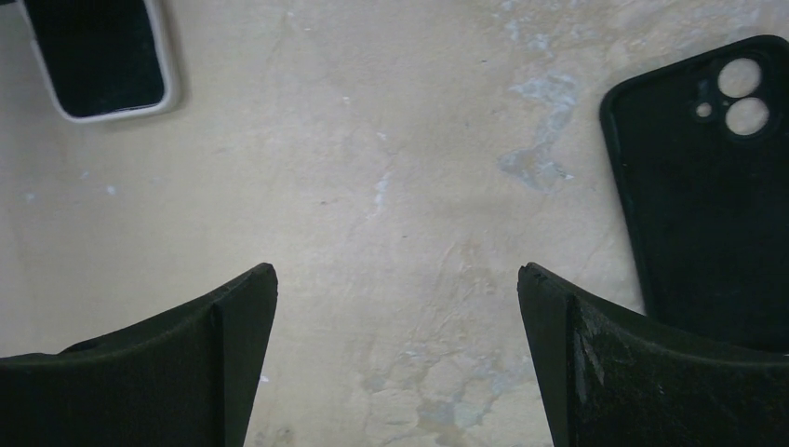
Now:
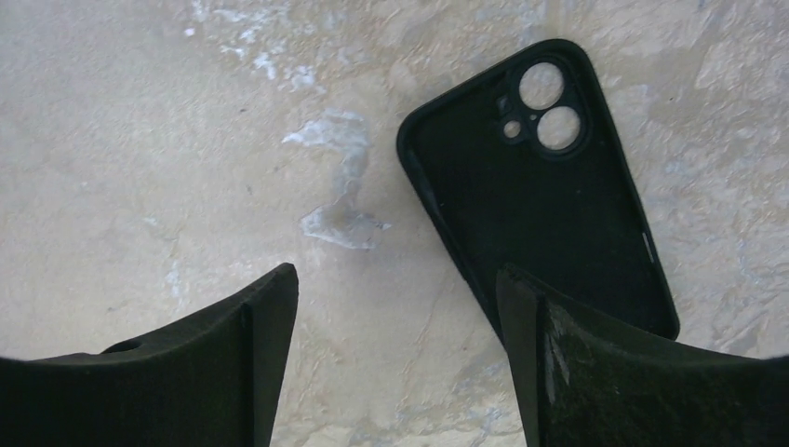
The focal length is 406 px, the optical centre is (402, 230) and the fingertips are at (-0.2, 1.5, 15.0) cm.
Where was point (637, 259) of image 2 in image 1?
out of view
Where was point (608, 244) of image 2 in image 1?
[773, 230]
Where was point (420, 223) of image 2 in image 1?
[599, 179]
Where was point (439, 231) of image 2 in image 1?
[619, 188]
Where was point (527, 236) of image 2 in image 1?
[695, 207]
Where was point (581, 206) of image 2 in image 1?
[754, 189]
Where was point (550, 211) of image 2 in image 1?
[722, 189]
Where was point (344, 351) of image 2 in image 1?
[497, 283]
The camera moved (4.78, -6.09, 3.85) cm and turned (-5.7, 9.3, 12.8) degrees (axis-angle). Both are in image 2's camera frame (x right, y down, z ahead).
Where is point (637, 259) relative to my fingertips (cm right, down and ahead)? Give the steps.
Match in image 1: out of view, so can't triangulate
Depth ≈ 17.5 cm
Right of the camera ≈ 10.3 cm
Down from the camera ≈ 1.3 cm
Offset = (right, down, depth) − fingertips = (10.3, 1.3, 17.5) − (-0.2, 1.5, 15.0) = (10.5, -0.2, 2.5) cm
Between the fingers? no
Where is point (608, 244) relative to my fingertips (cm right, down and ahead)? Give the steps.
Match in image 1: (773, 230)
Lens distortion: small
Without the rotation = (773, 230) rotated by (5.7, -9.3, -12.8) degrees = (659, 125)
Disparity in y = 125 − 244 = -119 px
Pixels from centre = 125 − 230 = -105 px
Depth = (focal length × move down − pixels from centre × move ahead) / disparity = (406 × (-6.09) − (-105) × 3.85) / (-119) = (-2472.54 − (-404.25)) / (-119) = -2068.29 / (-119) = 17.4 cm
Right of the camera = (x − centre x) × depth / focal length = (608 − 402) × 17.4 / 406 = 8.8 cm
Down from the camera = (y − centre y) × depth / focal length = (244 − 230) × 17.4 / 406 = 0.6 cm
Offset = (right, down, depth) − fingertips = (8.8, 0.6, 17.4) − (-0.2, 1.5, 15.0) = (9.0, -0.9, 2.4) cm
Between the fingers? no
